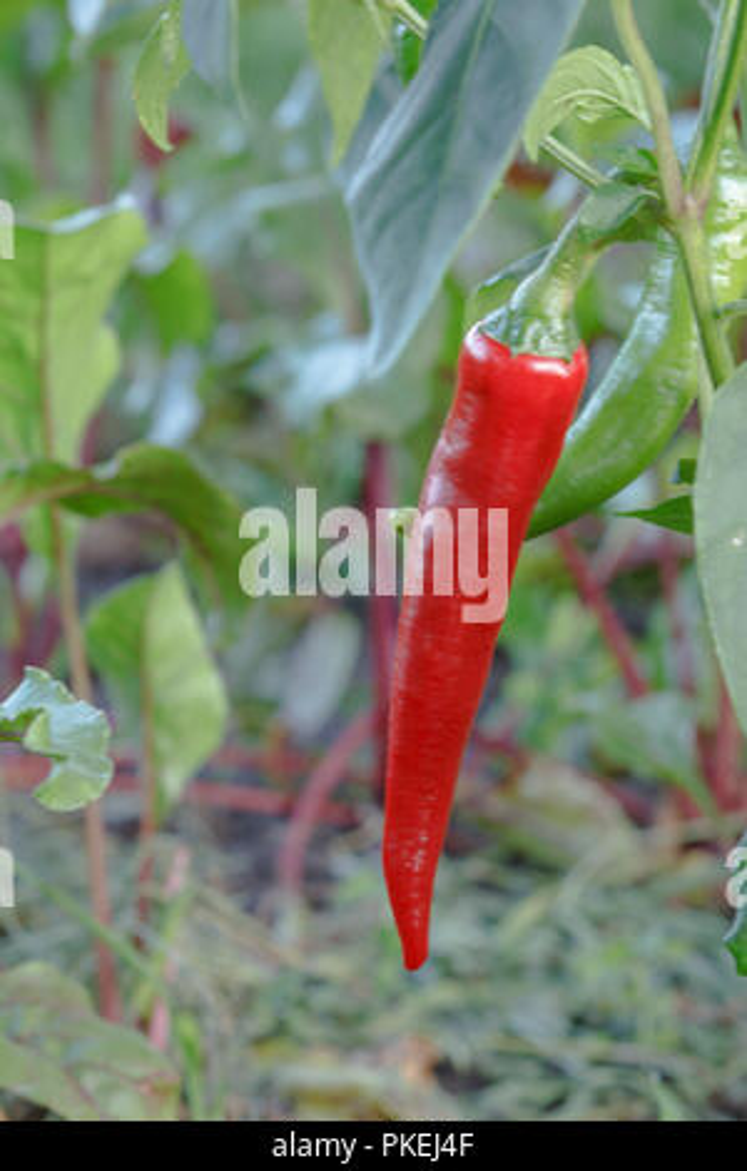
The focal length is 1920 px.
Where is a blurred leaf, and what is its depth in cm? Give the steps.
Location: (160, 676)
Edge pixels: (133, 581), (190, 778)
Span in the image = √((190 − 133)² + (778 − 581)²) = 205 px
Real span ≈ 6.5 cm
Depth = focal length × real span / span in the image = 1920 × 6.5 / 205 = 60.9 cm
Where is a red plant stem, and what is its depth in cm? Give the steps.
Location: (379, 601)
Edge pixels: (377, 444), (382, 791)
Span in the image = √((382 − 377)² + (791 − 444)²) = 347 px
Real span ≈ 13.4 cm
Depth = focal length × real span / span in the image = 1920 × 13.4 / 347 = 74.1 cm
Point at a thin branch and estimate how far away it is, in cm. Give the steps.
Location: (317, 801)
Edge pixels: (280, 885), (364, 713)
Span in the image = √((364 − 280)² + (885 − 713)²) = 191 px
Real span ≈ 7.7 cm
Depth = focal length × real span / span in the image = 1920 × 7.7 / 191 = 77.4 cm
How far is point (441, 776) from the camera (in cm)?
41.9
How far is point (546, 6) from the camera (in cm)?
36.1
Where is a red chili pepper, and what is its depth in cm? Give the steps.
Location: (434, 626)
Edge pixels: (404, 960), (514, 352)
Span in the image = √((514 − 404)² + (960 − 352)²) = 618 px
Real span ≈ 13.2 cm
Depth = focal length × real span / span in the image = 1920 × 13.2 / 618 = 41.0 cm
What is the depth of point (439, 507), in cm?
40.6
